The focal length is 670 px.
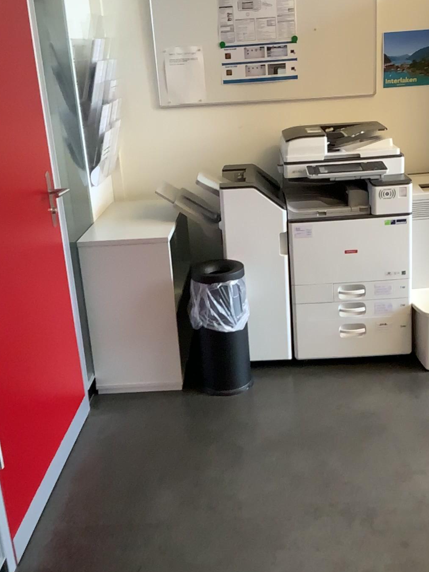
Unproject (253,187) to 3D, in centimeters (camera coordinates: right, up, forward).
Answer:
(19, 48, 322)

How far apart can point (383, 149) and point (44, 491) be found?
213 cm

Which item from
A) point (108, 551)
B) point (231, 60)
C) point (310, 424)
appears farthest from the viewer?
point (231, 60)

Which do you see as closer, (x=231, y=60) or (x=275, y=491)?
(x=275, y=491)

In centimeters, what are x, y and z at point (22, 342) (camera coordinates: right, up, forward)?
(-67, -20, 241)

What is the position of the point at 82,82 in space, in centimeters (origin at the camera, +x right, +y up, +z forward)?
(-69, 106, 346)

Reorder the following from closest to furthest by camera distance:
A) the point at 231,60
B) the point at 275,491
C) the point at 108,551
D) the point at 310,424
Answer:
the point at 108,551 → the point at 275,491 → the point at 310,424 → the point at 231,60

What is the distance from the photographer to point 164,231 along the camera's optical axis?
308 cm

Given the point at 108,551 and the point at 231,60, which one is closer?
the point at 108,551

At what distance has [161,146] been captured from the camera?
3.77m

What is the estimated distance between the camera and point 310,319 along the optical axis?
3.32 m

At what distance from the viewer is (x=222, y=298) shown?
308cm

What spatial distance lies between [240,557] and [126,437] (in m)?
0.88

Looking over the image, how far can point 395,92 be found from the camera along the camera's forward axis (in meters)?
3.58

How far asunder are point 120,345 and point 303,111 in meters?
1.61

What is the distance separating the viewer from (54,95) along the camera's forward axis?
2.92m

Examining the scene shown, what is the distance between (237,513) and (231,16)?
2471 millimetres

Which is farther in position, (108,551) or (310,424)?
(310,424)

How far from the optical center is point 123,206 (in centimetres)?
372

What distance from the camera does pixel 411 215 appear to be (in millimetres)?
3235

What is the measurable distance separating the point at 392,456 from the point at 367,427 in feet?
0.73

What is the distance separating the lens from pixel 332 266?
3.22 metres

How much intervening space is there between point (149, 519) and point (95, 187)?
1969mm
